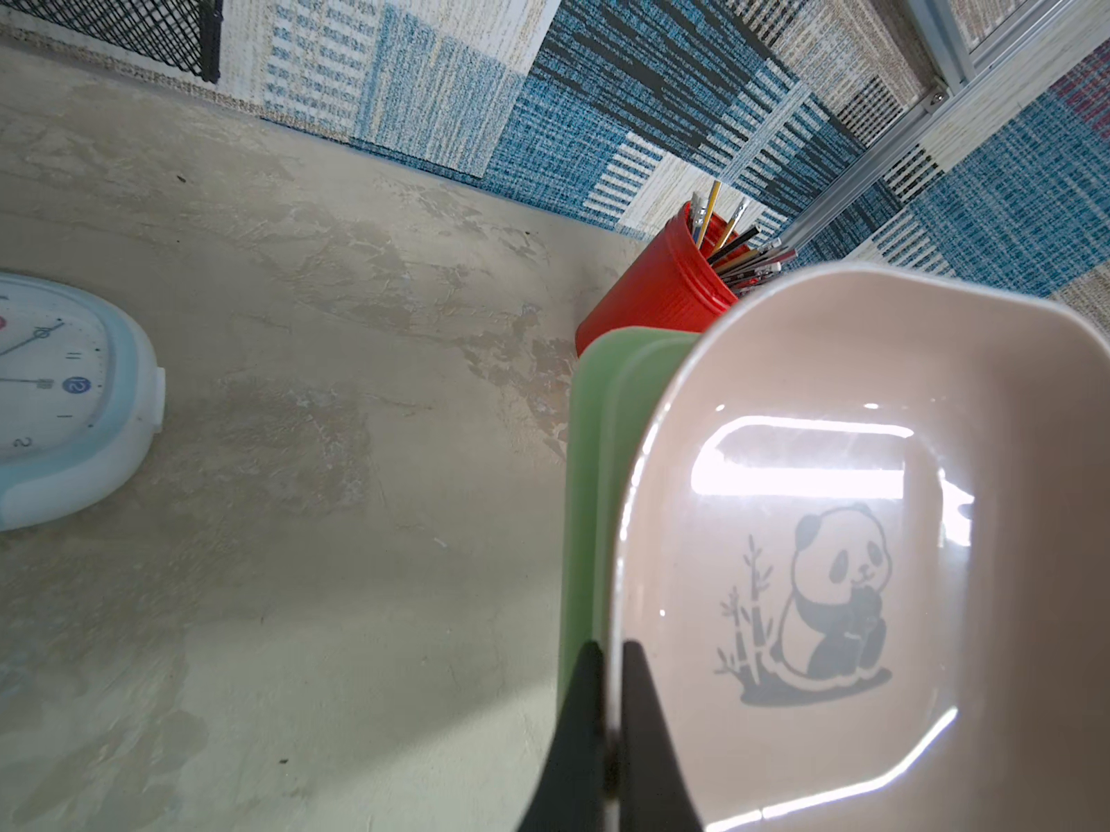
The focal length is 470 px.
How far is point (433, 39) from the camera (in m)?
0.39
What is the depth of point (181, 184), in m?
0.29
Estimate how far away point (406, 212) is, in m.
0.40
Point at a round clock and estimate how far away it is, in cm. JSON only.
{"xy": [66, 374], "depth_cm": 19.0}
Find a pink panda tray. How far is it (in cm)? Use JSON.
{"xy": [881, 596], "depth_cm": 14.3}
